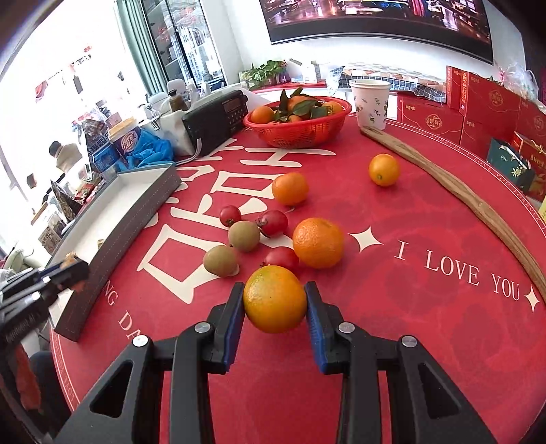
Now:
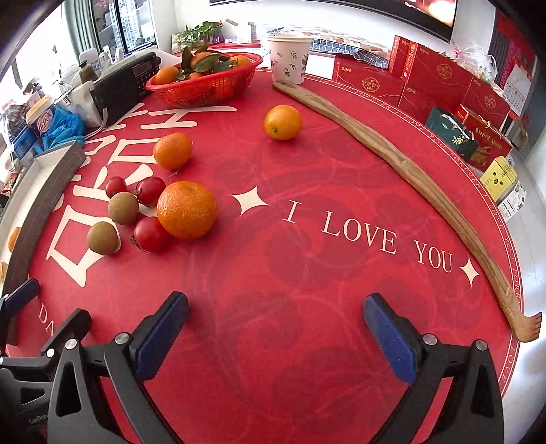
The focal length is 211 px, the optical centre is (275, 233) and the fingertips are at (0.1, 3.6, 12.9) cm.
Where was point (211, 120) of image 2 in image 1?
[313, 162]
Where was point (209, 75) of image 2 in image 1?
[310, 120]
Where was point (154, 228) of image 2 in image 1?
[287, 257]
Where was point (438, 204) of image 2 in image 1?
[508, 241]
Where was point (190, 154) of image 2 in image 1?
[306, 193]
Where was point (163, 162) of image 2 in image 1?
[283, 198]
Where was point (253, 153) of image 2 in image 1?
[361, 197]
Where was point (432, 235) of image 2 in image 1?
[504, 268]
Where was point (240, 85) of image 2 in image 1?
[334, 130]
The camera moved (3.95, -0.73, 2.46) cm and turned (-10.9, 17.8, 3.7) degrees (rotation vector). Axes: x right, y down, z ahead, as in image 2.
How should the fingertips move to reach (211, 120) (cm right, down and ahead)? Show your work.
Same point in image 1: (313, 162)
Lens distortion: too large to triangulate
Depth by eye ~ 21.2 cm
Right of the camera ~ -7.5 cm
Down from the camera ~ -13.1 cm
From the fingertips = (right, down, depth) - fingertips = (-7.5, -13.1, 21.2) - (0.1, 3.6, 12.9) = (-7.6, -16.7, 8.3) cm
Between the fingers? no
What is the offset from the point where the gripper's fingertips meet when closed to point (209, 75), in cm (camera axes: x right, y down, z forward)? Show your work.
Same point in image 1: (310, 120)
Lens distortion: too large to triangulate
Depth by eye ~ 17.7 cm
Right of the camera ~ -7.3 cm
Down from the camera ~ -17.5 cm
From the fingertips = (right, down, depth) - fingertips = (-7.3, -17.5, 17.7) - (0.1, 3.6, 12.9) = (-7.4, -21.1, 4.8) cm
Between the fingers? no
